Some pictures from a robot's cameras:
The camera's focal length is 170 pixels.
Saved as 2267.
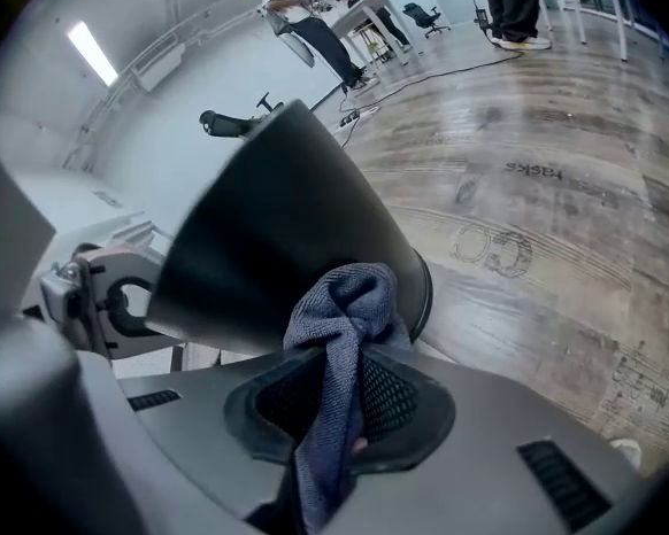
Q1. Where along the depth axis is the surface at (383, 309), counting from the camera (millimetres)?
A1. 111

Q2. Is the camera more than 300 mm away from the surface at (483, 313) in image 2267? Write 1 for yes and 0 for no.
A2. 0

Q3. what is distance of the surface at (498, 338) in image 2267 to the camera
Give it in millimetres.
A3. 146

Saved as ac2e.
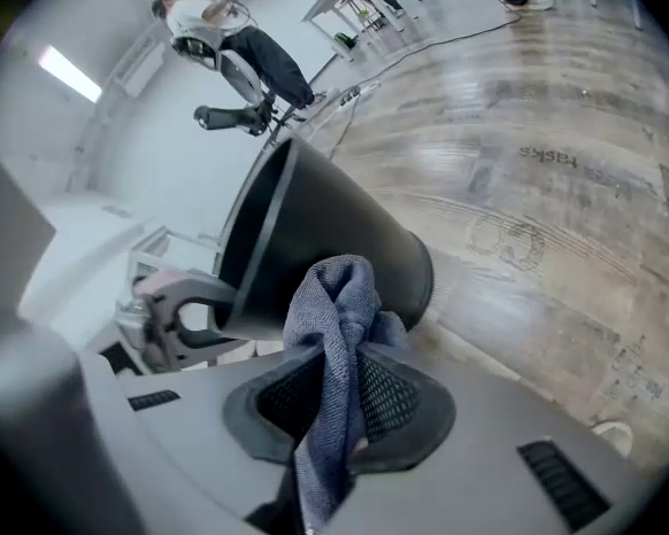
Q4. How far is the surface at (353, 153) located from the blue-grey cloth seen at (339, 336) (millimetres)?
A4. 623

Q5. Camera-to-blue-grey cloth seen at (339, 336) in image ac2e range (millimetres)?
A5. 96

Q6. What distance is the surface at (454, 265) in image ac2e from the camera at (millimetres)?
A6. 237

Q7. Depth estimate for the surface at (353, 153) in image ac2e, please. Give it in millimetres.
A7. 536

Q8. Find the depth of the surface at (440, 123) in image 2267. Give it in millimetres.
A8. 354

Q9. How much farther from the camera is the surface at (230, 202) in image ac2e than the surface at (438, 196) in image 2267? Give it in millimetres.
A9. 2768

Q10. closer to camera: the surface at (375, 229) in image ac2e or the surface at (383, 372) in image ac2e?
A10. surface at (383, 372) in image ac2e

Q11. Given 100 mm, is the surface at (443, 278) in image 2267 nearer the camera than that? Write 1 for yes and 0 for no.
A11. 0

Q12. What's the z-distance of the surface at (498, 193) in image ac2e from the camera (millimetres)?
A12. 198

